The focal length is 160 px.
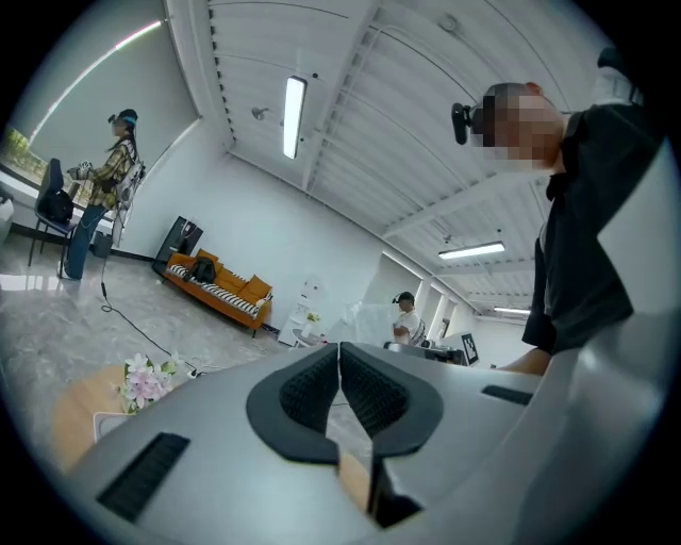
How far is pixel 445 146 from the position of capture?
1.306m

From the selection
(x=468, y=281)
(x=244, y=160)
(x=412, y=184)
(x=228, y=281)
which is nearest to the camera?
(x=412, y=184)

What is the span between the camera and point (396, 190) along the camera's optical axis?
2290 mm

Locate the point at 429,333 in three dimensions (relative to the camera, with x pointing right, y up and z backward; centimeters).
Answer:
(263.9, -192.3, -418.6)

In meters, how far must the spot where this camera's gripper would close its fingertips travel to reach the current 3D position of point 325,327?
3.231

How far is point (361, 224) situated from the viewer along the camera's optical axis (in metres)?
3.350

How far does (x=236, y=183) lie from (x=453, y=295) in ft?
21.761

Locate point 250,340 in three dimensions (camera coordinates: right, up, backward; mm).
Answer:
(-1284, -1028, -2019)

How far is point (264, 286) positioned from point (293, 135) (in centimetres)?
238.9

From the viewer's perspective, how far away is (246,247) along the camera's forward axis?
2764 mm

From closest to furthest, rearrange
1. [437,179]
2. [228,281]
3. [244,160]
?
[437,179] → [228,281] → [244,160]

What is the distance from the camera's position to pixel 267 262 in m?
2.879

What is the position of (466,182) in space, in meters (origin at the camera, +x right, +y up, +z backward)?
(1.580, 1.078, -1.548)

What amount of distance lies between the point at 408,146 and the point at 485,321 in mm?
6287

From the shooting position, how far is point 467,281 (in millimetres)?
3780

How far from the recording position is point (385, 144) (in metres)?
1.646

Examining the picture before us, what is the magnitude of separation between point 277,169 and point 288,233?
1.380m

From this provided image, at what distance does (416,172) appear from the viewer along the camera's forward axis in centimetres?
182.9

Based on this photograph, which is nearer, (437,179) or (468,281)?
(437,179)

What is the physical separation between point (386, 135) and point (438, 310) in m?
4.697

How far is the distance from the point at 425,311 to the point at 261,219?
15.449 feet

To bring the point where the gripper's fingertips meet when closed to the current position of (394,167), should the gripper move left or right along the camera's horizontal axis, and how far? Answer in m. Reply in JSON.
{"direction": "right", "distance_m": 0.737}

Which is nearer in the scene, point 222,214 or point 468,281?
point 222,214

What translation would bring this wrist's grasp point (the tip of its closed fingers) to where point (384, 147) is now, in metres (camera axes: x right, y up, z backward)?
(0.555, 1.585, -1.588)

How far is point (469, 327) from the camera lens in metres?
4.822

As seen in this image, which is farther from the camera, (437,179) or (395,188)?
(395,188)

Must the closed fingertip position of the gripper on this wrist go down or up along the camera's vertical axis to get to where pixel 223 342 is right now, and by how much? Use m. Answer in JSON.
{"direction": "down", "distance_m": 0.827}
